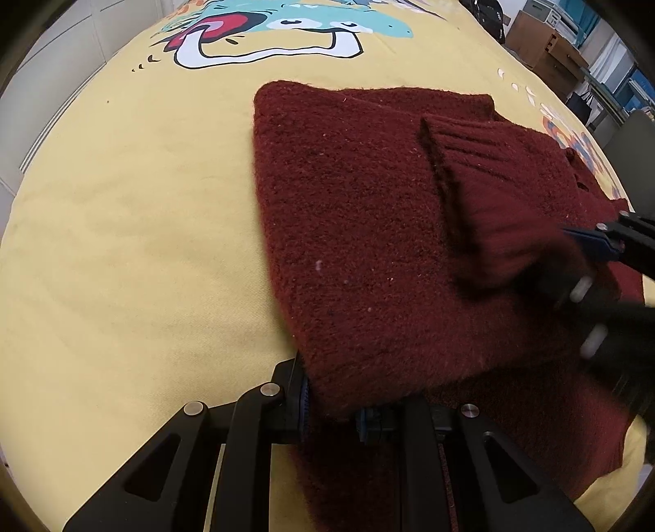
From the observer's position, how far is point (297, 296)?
90 millimetres

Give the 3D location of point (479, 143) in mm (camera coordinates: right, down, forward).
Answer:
(90, -80, 116)

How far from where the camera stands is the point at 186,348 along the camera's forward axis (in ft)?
0.33

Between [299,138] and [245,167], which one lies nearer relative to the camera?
[299,138]

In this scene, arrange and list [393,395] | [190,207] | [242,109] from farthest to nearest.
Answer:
[242,109] > [190,207] > [393,395]

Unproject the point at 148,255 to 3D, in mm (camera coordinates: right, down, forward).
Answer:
(-98, -11, 111)

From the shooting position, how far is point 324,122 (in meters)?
0.11

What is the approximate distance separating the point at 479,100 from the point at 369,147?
13.5 centimetres

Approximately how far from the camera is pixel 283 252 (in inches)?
3.74

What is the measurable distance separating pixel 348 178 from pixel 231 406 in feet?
0.33

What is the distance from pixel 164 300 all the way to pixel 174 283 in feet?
0.03

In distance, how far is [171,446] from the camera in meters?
0.05

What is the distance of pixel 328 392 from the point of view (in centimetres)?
7.9

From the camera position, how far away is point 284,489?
81 mm

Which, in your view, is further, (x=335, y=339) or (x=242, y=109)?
(x=242, y=109)

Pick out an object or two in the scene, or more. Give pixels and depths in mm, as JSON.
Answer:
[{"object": "dark red sweater", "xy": [360, 228], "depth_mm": 97}, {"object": "yellow cloth", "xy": [122, 245], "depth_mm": 111}, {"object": "sleeve", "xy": [483, 184], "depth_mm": 108}]

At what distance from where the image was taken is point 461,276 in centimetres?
10.1

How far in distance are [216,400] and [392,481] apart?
0.09 metres
